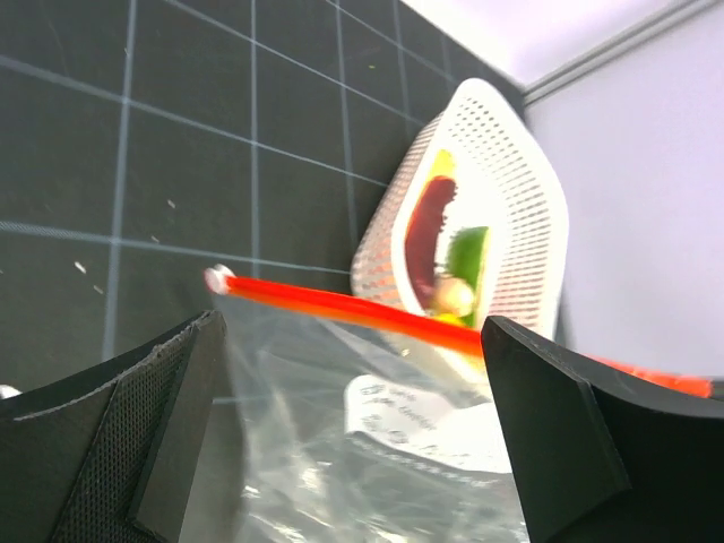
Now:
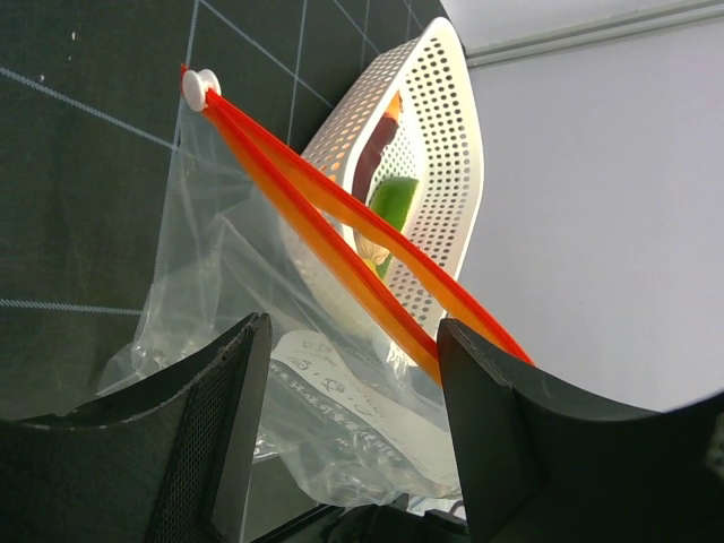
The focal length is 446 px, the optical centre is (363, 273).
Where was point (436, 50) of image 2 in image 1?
[475, 106]
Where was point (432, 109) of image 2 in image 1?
[490, 157]
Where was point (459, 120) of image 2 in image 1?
[520, 159]
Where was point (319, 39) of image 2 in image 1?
[363, 135]
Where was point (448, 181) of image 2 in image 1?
[526, 218]
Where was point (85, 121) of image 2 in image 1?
[186, 260]
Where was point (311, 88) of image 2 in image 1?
[363, 177]
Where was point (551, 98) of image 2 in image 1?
[624, 104]
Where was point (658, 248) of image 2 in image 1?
out of view
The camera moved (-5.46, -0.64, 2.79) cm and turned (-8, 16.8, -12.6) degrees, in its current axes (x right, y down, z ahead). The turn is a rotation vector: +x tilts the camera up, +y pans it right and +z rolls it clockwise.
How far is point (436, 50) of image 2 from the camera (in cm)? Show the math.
In image 1: (475, 106)
Lens distortion: small
With the camera's turn undone = (475, 106) rotated by (8, -16.8, 12.6) degrees = (386, 55)
Shift in x = 386 - 436 = -50 px
Pixels from centre = 386 - 363 = 23 px
Depth = (focal length * move right - pixels from centre * move ahead) / shift = (446 * (-5.46) - 23 * 2.79) / (-50) = (-2435.16 - 64.17) / (-50) = -2499.33 / (-50) = 50.0 cm
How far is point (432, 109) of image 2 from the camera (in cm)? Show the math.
In image 1: (490, 157)
Lens distortion: small
With the camera's turn undone = (490, 157) rotated by (8, -16.8, 12.6) degrees = (388, 112)
Shift in x = 388 - 432 = -44 px
Pixels from centre = 388 - 363 = 25 px
Depth = (focal length * move right - pixels from centre * move ahead) / shift = (446 * (-5.46) - 25 * 2.79) / (-44) = (-2435.16 - 69.75) / (-44) = -2504.91 / (-44) = 56.9 cm
